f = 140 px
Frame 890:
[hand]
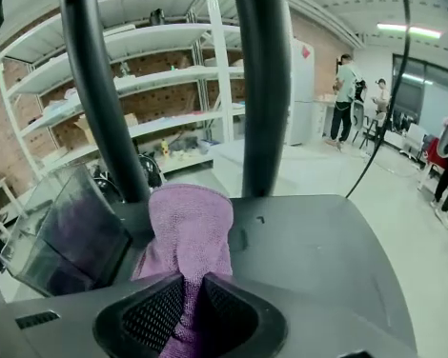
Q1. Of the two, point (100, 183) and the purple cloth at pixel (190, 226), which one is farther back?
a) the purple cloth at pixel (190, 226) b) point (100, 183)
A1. b

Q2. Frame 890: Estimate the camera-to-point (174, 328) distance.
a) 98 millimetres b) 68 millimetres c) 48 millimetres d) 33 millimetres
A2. b

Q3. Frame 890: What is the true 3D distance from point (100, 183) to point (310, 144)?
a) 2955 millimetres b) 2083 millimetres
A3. a

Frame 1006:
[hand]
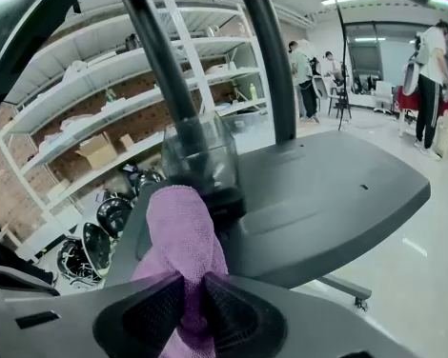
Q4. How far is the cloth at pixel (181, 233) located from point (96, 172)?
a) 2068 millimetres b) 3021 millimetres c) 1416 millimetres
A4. c

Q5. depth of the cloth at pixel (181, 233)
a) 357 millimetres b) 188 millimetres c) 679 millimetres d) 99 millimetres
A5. d

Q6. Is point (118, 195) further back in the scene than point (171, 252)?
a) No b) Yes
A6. b

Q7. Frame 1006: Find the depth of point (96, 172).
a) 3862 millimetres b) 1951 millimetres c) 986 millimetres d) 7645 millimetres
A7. c

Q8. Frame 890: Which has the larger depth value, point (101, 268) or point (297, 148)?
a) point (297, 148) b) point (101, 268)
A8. a

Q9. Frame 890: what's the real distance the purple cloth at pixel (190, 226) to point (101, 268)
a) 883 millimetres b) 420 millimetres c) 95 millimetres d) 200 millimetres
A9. c

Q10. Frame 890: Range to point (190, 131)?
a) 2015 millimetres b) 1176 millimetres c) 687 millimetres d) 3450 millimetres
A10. a

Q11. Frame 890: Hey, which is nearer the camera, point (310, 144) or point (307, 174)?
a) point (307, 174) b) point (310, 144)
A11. a

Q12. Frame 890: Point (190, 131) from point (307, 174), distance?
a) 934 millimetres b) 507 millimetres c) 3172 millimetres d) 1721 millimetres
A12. d

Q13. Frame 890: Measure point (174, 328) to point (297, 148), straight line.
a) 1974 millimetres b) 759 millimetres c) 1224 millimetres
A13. c

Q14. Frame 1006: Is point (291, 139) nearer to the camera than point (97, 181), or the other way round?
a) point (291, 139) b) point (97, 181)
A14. a

